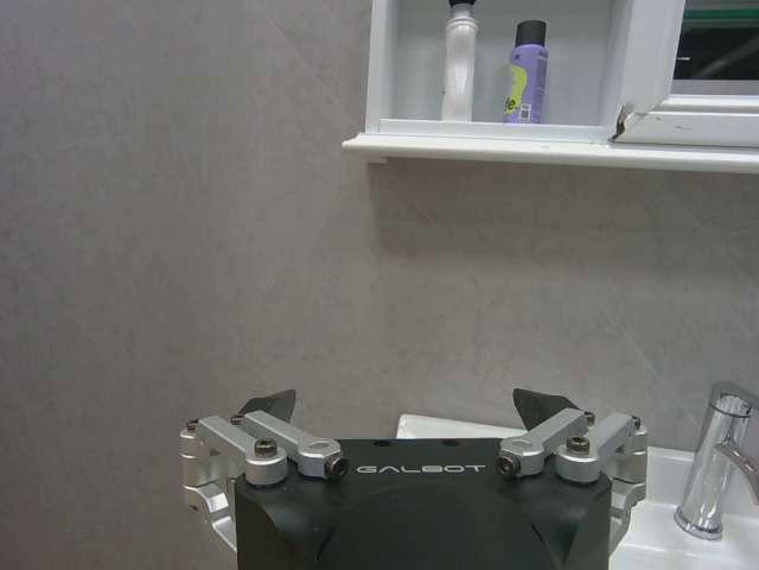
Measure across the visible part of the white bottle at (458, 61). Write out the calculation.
Real size ≈ 3.7 cm
Endpoints: (443, 61), (474, 62)
Apparent size = √((474 - 443)² + (62 - 61)²) = 31 px
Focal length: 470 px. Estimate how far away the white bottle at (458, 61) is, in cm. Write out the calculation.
Depth = focal length × real size / apparent size = 470 × 3.7 / 31 = 56.1 cm
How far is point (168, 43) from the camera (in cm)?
67.1
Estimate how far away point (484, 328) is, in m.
0.656
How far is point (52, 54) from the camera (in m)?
0.700
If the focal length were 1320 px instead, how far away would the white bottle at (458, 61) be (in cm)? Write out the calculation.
Depth = focal length × real size / apparent size = 1320 × 3.7 / 31 = 157.5 cm
